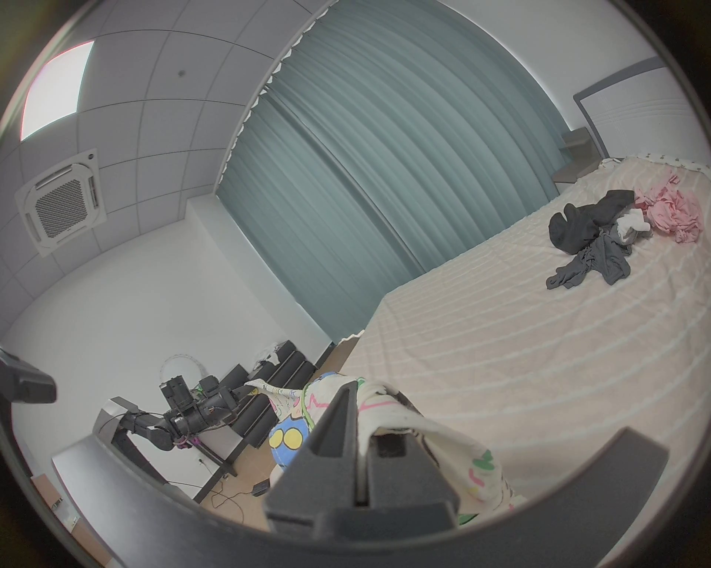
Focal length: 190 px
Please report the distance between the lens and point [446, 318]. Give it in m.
~0.76 m.
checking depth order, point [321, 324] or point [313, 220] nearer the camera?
Point [313, 220].
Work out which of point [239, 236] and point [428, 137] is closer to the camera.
Point [428, 137].
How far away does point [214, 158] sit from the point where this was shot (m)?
~1.81 m.
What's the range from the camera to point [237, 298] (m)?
~2.31 m.
